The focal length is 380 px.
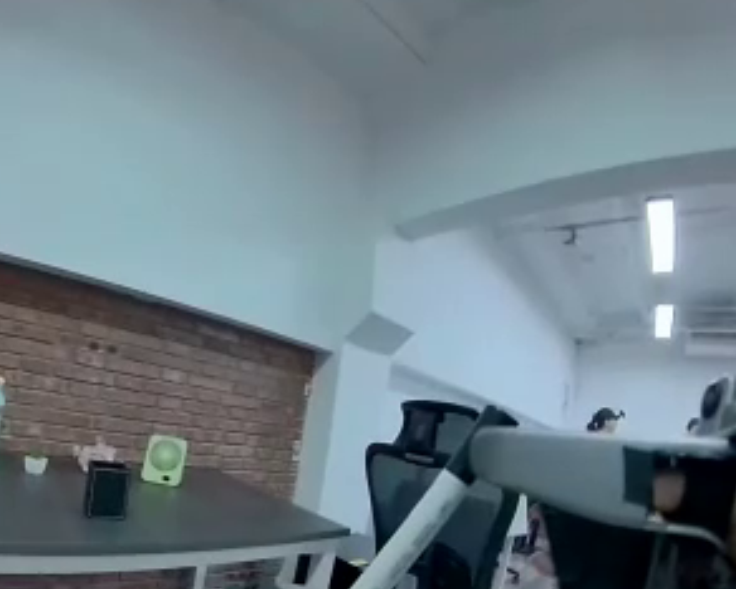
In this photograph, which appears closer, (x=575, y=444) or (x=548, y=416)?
(x=575, y=444)

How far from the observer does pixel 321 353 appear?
6.561 feet

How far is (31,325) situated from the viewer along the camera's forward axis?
3.315 ft

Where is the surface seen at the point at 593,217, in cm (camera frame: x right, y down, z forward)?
(201.6, -74.5, 346.4)

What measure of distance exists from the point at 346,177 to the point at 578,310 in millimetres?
4447

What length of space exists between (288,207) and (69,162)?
1005 millimetres

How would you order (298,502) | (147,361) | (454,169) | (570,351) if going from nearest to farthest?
(147,361) < (298,502) < (454,169) < (570,351)

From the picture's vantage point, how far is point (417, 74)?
2.42 m

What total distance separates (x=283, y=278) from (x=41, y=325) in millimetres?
1062

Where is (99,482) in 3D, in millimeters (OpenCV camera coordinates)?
(-559, 380, 599)

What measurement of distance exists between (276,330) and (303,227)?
0.56 meters

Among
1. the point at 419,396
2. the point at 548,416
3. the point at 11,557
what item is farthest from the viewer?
the point at 548,416

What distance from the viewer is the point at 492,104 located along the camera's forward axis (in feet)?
6.88

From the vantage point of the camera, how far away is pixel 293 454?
182.0 centimetres

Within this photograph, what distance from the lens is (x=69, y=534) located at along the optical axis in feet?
1.50

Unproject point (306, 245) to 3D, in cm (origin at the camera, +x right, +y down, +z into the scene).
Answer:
(-29.9, -25.0, 193.2)

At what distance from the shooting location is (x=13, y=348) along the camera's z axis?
3.106 feet

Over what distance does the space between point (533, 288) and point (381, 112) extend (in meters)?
3.04

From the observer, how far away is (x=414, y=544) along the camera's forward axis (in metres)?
0.17

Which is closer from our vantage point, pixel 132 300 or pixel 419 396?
pixel 132 300

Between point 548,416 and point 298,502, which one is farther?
point 548,416

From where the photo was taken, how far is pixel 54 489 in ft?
2.16

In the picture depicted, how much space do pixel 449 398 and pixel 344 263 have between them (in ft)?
5.25
